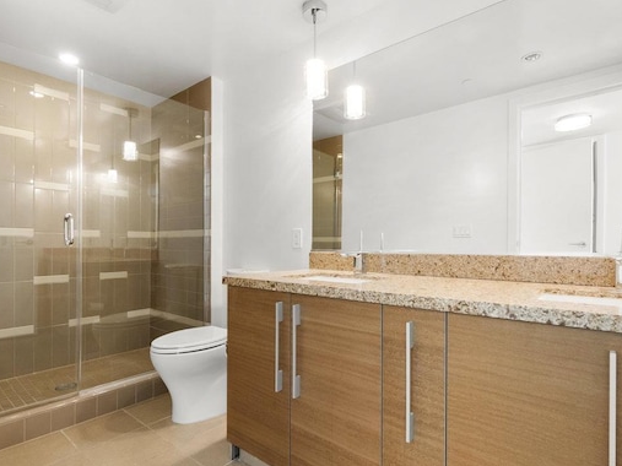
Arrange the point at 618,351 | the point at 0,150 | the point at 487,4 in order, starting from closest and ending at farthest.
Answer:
1. the point at 618,351
2. the point at 487,4
3. the point at 0,150

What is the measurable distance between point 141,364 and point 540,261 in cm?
252

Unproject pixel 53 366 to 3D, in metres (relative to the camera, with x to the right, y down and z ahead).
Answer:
(-1.83, 0.95, 2.57)

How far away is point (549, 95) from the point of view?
1349 mm

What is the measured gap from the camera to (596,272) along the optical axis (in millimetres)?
1234

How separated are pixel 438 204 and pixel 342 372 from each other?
2.83ft

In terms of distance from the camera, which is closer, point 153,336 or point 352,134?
point 352,134

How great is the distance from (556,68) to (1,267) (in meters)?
3.28

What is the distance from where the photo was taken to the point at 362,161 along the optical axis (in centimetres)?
189

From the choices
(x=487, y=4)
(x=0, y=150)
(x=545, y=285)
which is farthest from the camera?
(x=0, y=150)

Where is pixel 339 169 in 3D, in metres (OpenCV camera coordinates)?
(0.16, -0.35, 1.99)

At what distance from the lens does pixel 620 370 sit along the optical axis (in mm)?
723

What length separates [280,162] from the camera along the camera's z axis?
232 centimetres

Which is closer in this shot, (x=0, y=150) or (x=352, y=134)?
(x=352, y=134)

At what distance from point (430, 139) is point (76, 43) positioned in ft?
7.45

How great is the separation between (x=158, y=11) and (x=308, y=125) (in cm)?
101

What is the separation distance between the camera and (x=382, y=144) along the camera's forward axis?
5.95 ft

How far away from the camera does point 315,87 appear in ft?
6.29

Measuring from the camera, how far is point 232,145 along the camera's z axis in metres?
2.69

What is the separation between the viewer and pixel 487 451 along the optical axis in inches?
34.8

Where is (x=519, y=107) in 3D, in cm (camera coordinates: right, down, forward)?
(84, -50, 142)

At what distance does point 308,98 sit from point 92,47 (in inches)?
57.5
